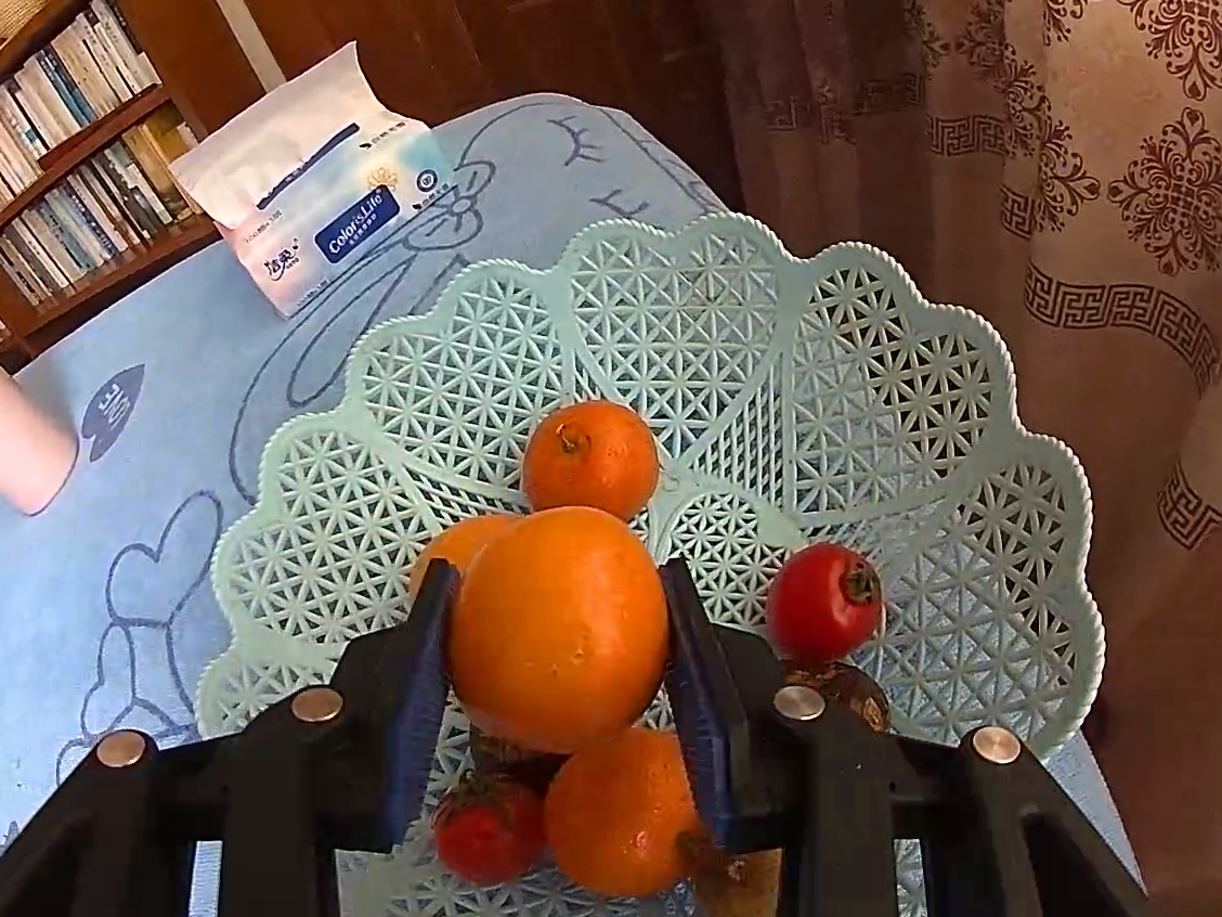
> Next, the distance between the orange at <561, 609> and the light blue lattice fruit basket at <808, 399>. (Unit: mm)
They're about 120 mm apart.
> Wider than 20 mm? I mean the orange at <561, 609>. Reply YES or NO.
YES
